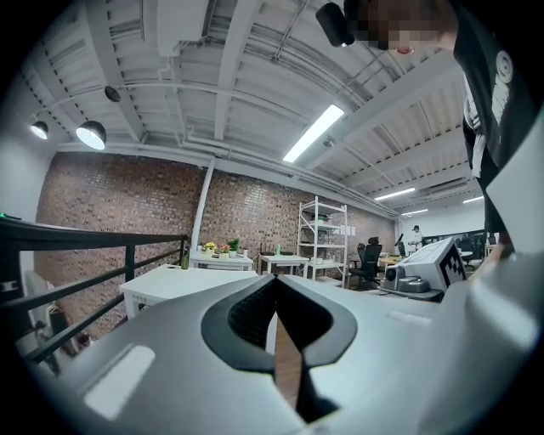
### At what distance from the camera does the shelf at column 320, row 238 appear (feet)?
It's 9 ft away.

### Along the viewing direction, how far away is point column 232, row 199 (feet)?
Roughly 7 ft.

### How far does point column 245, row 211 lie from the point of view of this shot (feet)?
8 ft or so.

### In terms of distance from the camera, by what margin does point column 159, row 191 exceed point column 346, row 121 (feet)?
Estimated 1 ft.

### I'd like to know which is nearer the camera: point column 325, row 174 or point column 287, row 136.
That would be point column 287, row 136.

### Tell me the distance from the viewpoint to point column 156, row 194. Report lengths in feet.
Roughly 6 ft from the viewpoint.

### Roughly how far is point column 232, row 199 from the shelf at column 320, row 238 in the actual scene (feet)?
About 7 ft apart.

